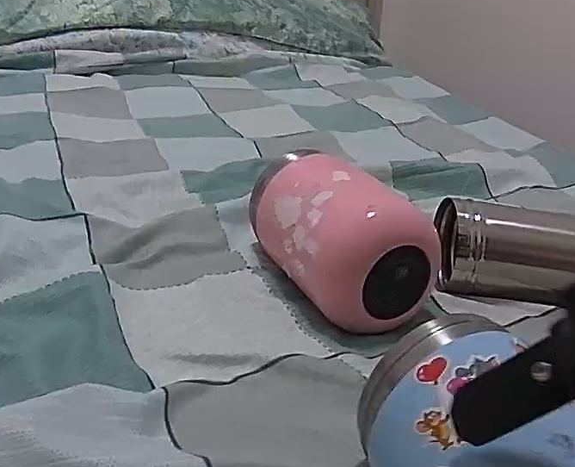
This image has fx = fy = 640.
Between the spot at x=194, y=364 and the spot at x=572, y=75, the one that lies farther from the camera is the spot at x=572, y=75.
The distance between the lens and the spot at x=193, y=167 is fifty-nine centimetres.
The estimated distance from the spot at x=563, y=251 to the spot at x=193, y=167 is thirty-four centimetres.
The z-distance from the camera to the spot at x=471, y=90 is two hundred twenty-two centimetres.
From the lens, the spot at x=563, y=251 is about forty-two centimetres away.
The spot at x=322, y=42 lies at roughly one hundred fifteen centimetres from the camera.
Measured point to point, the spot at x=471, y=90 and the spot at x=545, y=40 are thirty-nine centimetres apart.
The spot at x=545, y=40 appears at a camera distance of one hundred eighty-eight centimetres.
